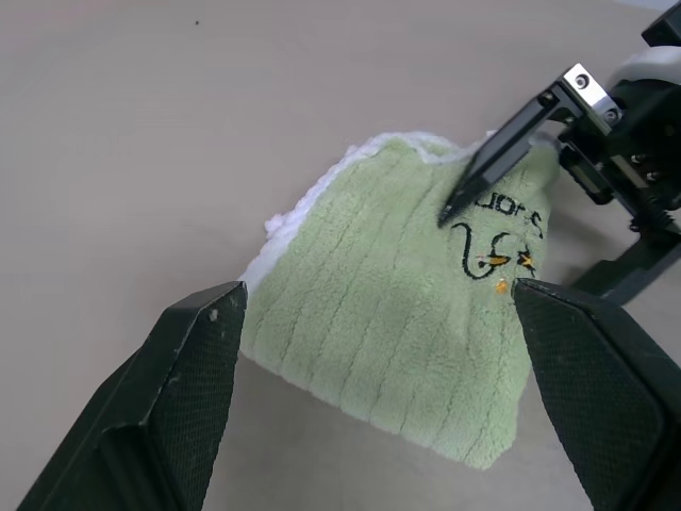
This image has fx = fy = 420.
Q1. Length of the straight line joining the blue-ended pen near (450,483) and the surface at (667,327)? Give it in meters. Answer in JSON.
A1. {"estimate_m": null}

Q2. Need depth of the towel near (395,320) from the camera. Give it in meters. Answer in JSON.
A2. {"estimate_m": 0.154}

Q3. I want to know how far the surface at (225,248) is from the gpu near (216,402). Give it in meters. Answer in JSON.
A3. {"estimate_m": null}

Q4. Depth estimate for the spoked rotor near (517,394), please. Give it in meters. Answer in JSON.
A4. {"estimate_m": null}

